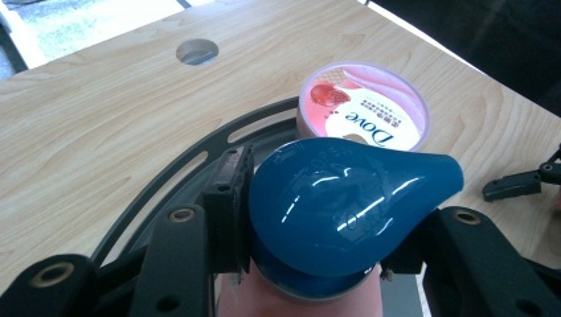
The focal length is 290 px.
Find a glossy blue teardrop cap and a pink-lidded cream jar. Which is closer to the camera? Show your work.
Glossy blue teardrop cap: pixel (343, 194), depth: about 7.4 cm
Pink-lidded cream jar: pixel (363, 106), depth: about 20.9 cm
Comparison: 7.4 < 20.9
Closer: glossy blue teardrop cap
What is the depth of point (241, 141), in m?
0.264
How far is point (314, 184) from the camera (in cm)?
7.6
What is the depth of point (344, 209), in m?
0.073
